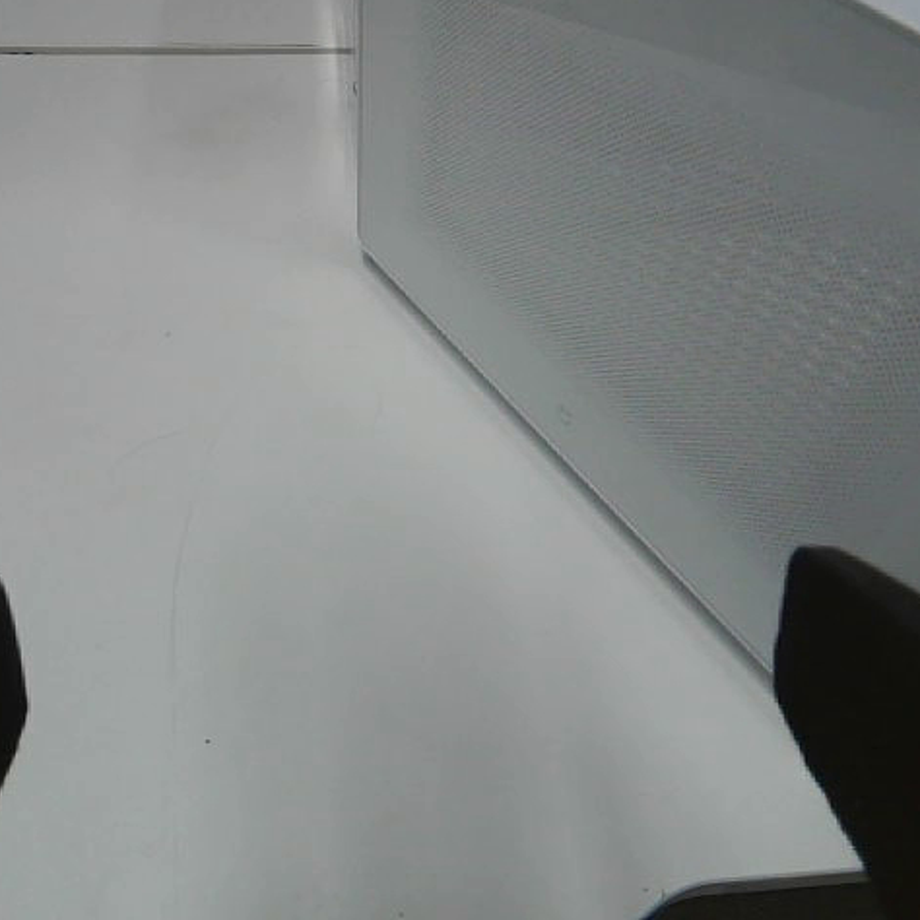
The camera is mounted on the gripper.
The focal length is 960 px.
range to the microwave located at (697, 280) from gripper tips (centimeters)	24
